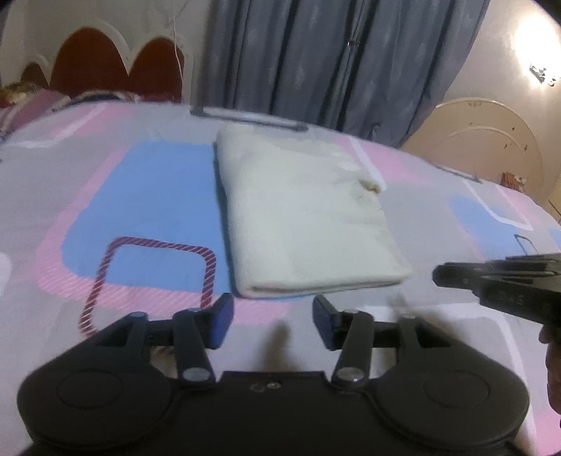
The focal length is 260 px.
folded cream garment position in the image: (305,225)
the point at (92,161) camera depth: 0.280 metres
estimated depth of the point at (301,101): 1.244 metres
